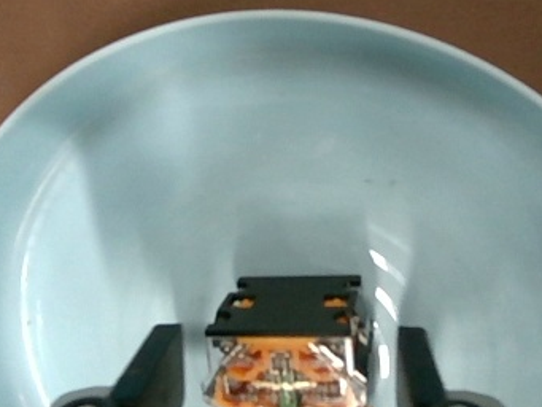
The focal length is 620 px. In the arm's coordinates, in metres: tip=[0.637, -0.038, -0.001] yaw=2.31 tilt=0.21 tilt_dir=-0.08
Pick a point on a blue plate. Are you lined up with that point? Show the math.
Blue plate: pixel (51, 218)
Going straight down, the gripper lands at: (287, 378)
Gap right in the picture ≈ -0.059 m
Gap up in the picture ≈ 0.045 m
Picture right, in the arm's axes = (cos(yaw), sin(yaw)) = (cos(2.31), sin(2.31)) = (-0.674, 0.739)
Picture up, in the arm's axes = (-sin(yaw), cos(yaw)) = (-0.739, -0.674)
Move = gap right × picture right + gap up × picture up = -0.059 × (-0.674, 0.739) + 0.045 × (-0.739, -0.674) = (0.007, -0.074) m
Target = tip + move = (0.637, -0.038) + (0.007, -0.074) = (0.644, -0.112) m
Length of the move = √(0.007² + (-0.074)²) = 0.074 m
Lined up (within 0.02 m)? 0.074 ≥ 0.02, so no
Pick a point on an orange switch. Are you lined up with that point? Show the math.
Orange switch: pixel (286, 377)
Going straight down, the gripper lands at: (287, 378)
Gap right in the picture ≈ 0.006 m
Gap up in the picture ≈ 0.019 m
Picture right, in the arm's axes = (cos(yaw), sin(yaw)) = (cos(2.31), sin(2.31)) = (-0.674, 0.739)
Picture up, in the arm's axes = (-sin(yaw), cos(yaw)) = (-0.739, -0.674)
Move = gap right × picture right + gap up × picture up = 0.006 × (-0.674, 0.739) + 0.019 × (-0.739, -0.674) = (-0.018, -0.008) m
Target = tip + move = (0.637, -0.038) + (-0.018, -0.008) = (0.619, -0.046) m
Length of the move = √((-0.018)² + (-0.008)²) = 0.01970 m
Lined up (within 0.02 m)? 0.01970 < 0.02, so yes
